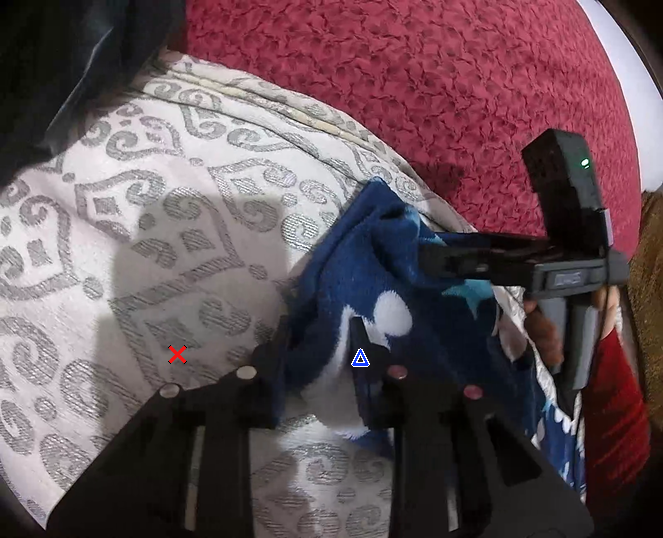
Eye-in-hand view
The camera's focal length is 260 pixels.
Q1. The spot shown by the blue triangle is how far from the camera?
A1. Around 8.8 cm

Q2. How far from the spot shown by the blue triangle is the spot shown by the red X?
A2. Around 7.8 cm

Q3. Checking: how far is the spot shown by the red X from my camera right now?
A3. Around 9.4 cm

